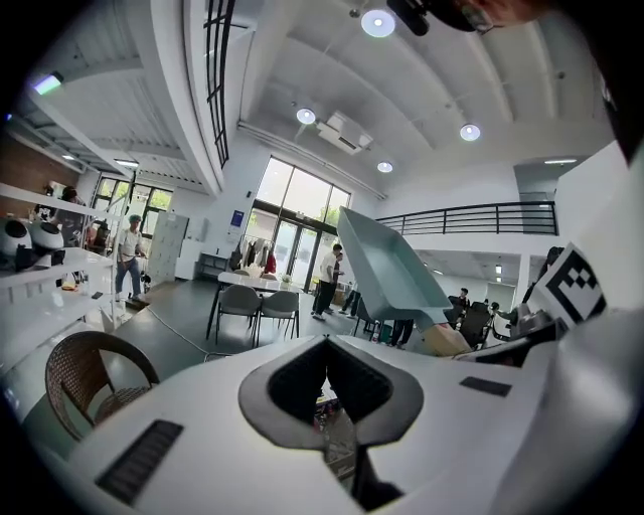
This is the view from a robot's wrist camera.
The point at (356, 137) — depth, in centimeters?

358.0 cm

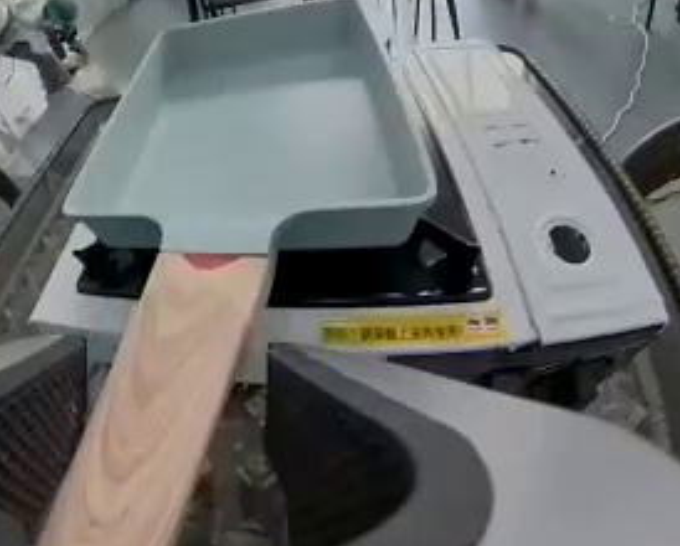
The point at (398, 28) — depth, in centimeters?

175.6 cm

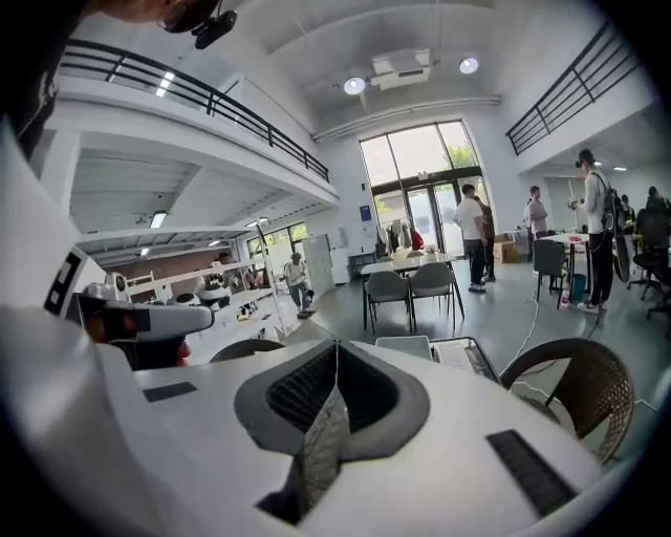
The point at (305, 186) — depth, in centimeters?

305.8 cm

